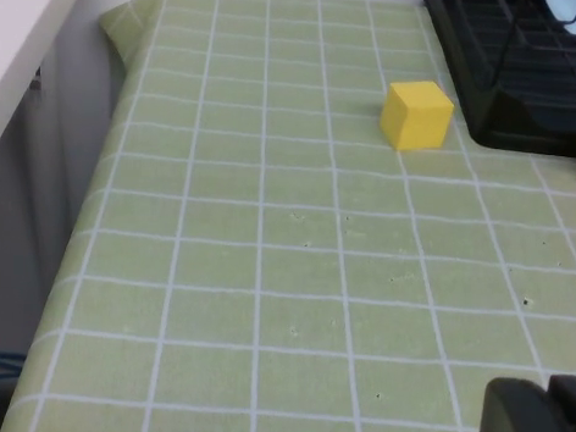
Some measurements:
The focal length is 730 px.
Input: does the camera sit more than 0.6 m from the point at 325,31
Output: Yes.
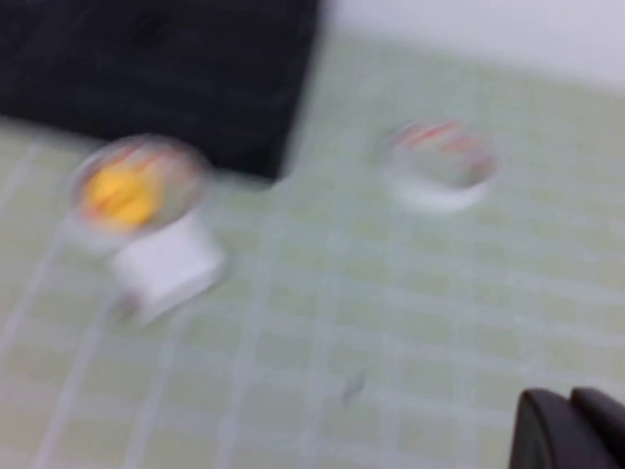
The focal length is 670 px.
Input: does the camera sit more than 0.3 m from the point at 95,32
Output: Yes.
